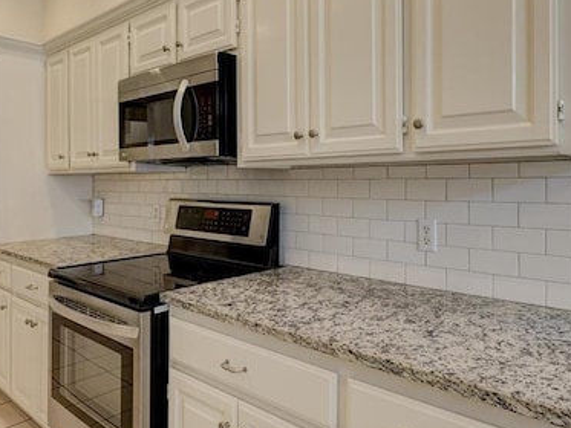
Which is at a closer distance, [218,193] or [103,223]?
[218,193]

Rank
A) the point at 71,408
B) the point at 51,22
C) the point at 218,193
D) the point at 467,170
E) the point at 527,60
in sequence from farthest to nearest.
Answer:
the point at 51,22 → the point at 218,193 → the point at 71,408 → the point at 467,170 → the point at 527,60

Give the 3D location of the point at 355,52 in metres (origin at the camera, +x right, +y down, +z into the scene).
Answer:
(0.23, -0.52, 1.44)

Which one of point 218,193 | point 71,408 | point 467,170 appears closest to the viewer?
point 467,170

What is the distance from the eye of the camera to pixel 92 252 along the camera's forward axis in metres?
2.67

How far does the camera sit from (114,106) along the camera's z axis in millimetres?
2596

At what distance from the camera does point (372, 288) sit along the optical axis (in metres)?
1.68

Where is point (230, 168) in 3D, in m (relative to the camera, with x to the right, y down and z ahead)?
(-0.28, -0.24, 2.40)

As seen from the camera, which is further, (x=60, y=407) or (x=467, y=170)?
(x=60, y=407)

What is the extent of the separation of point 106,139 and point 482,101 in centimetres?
215

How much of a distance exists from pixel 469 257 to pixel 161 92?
59.9 inches

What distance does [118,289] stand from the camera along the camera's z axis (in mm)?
1730

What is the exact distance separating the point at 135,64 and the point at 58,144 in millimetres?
1024

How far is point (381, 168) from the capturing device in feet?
5.80

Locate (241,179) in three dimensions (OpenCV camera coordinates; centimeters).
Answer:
(-22, -18, 234)

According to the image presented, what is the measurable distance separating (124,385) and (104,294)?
33cm

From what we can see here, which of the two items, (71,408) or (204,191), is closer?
(71,408)

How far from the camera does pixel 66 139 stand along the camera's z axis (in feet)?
9.90

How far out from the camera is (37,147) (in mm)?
3231

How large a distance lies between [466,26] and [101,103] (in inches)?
84.1

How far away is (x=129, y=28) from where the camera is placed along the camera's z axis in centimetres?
244

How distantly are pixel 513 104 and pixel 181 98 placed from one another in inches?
52.7

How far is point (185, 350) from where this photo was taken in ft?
5.19
